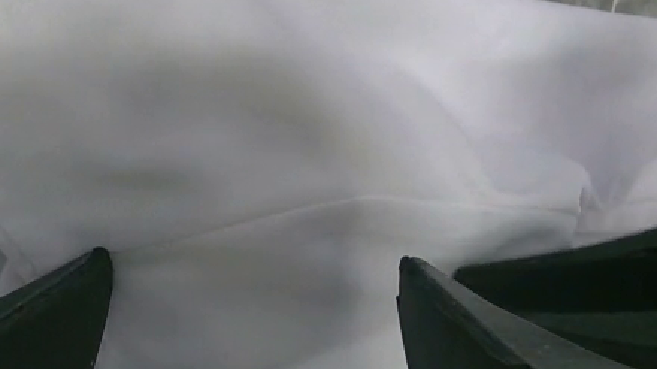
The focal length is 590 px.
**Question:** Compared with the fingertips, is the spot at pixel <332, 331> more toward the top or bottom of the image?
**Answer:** Bottom

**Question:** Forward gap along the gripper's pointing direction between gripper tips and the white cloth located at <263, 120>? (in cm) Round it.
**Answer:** 4 cm

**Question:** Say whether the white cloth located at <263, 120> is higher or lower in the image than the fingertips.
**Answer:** Higher

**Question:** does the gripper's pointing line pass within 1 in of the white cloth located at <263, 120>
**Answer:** Yep

